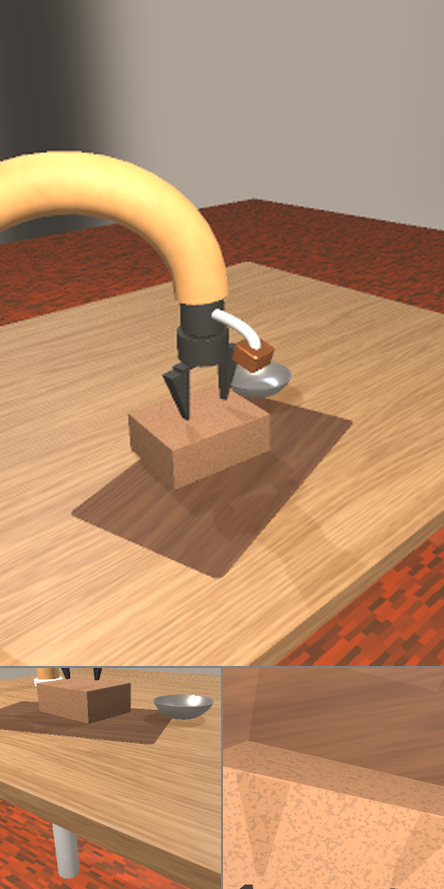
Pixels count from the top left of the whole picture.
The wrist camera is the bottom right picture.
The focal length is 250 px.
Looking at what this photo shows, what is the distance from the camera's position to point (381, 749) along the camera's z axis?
0.16m

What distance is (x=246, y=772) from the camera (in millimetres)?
114

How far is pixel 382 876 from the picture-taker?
124 mm

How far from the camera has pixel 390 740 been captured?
160 mm

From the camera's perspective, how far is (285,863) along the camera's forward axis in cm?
12.7

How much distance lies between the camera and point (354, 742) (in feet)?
0.53

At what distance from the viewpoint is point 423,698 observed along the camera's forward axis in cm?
15.1

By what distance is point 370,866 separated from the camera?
0.404 ft

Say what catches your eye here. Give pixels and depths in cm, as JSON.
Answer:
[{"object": "box", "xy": [334, 840], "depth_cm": 12.0}]
